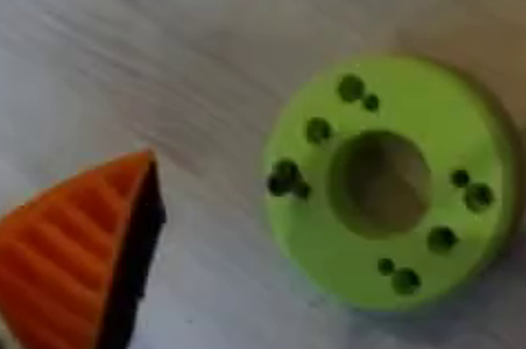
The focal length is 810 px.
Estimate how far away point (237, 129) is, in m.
0.316
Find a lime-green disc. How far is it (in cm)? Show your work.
Pixel: (392, 109)
Opposite edges: (302, 91), (480, 269)
Span in the image = √((480 − 302)² + (269 − 91)²) = 252 px
Real span ≈ 8.6 cm
Distance from the camera = focal length × real span ÷ span in the image = 810 × 8.6 ÷ 252 = 27.6 cm
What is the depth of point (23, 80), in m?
0.358
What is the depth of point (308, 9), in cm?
30.3
